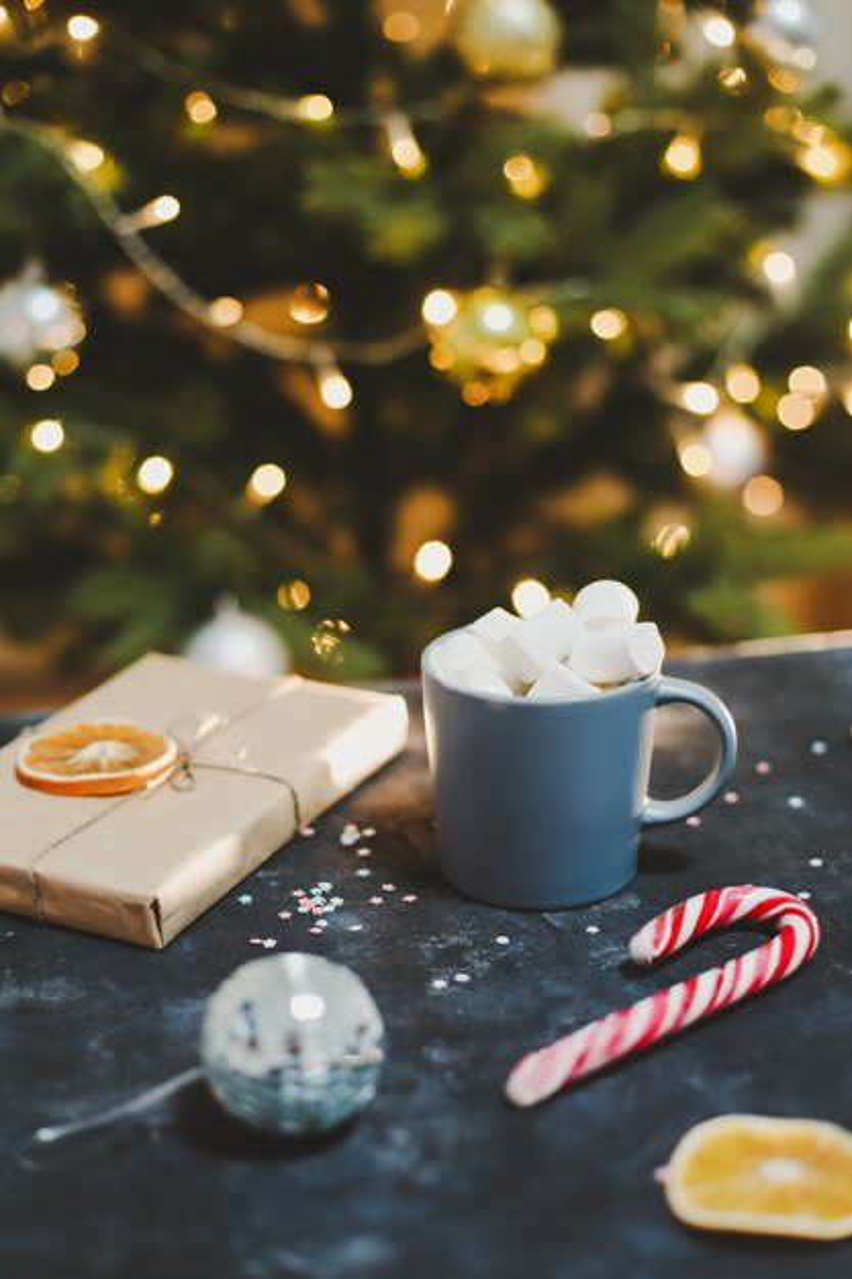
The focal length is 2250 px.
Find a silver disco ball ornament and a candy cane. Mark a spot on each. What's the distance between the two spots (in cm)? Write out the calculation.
Silver disco ball ornament: pixel (293, 1043), depth ≈ 71.9 cm
Candy cane: pixel (679, 996), depth ≈ 76.7 cm
Offset in the image plane ≈ 12.9 cm
Depth offset = 76.7 - 71.9 = 4.8 cm
Total distance = √(offset in the image plane² + depth offset²) = √(12.9² + 4.8²) = 13.8 cm
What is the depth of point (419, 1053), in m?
0.76
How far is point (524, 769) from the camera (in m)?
0.83
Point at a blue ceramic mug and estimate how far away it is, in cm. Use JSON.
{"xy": [554, 787], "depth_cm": 83.0}
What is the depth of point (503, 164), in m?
1.53
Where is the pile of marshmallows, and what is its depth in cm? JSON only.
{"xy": [554, 648], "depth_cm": 83.8}
